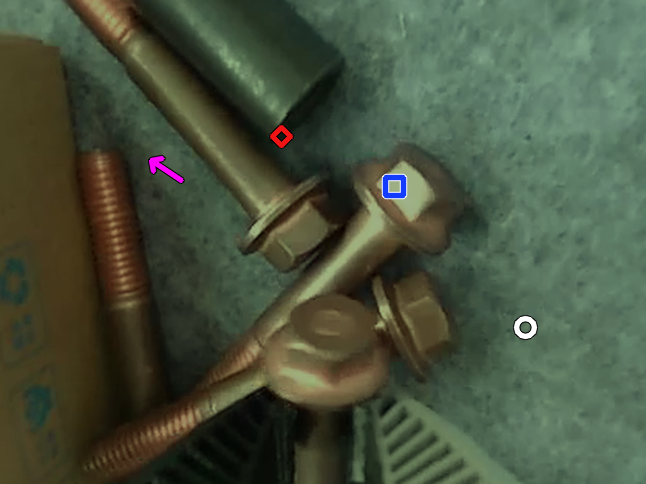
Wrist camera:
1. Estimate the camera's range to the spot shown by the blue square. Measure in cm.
~11.1 cm
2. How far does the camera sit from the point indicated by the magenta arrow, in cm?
~13.8 cm
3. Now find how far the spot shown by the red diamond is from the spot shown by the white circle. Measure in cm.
~5.5 cm
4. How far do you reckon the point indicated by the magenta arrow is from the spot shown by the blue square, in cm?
~5.2 cm
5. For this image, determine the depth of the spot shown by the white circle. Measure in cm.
~12.5 cm
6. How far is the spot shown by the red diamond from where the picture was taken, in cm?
~12.1 cm
